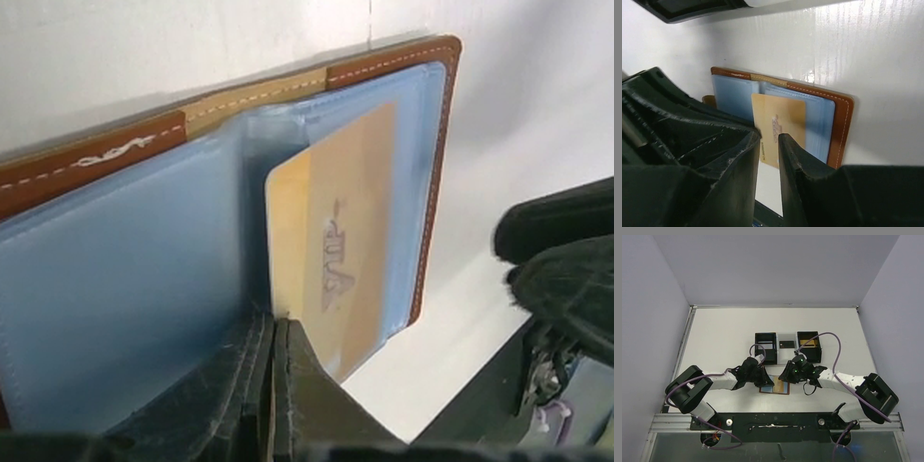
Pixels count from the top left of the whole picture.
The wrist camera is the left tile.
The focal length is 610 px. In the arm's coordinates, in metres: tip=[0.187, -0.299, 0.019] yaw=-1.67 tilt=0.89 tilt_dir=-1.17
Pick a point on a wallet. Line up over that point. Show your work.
Wallet: pixel (102, 284)
Where the gripper would land: (238, 304)
Error right in the image ≈ -0.041 m
Error up in the image ≈ 0.028 m
Image right, in the arm's axes = (cos(yaw), sin(yaw)) = (cos(-1.67), sin(-1.67)) = (-0.099, -0.995)
Image up, in the arm's axes = (-sin(yaw), cos(yaw)) = (0.995, -0.099)
Move = error right · image right + error up · image up = -0.041 · (-0.099, -0.995) + 0.028 · (0.995, -0.099) = (0.032, 0.038) m
Target = tip + move = (0.187, -0.299) + (0.032, 0.038) = (0.219, -0.261) m
Length of the move = √(0.032² + 0.038²) = 0.050 m
Lined up before the move (within 0.02 m)? 0.050 ≥ 0.02, so no
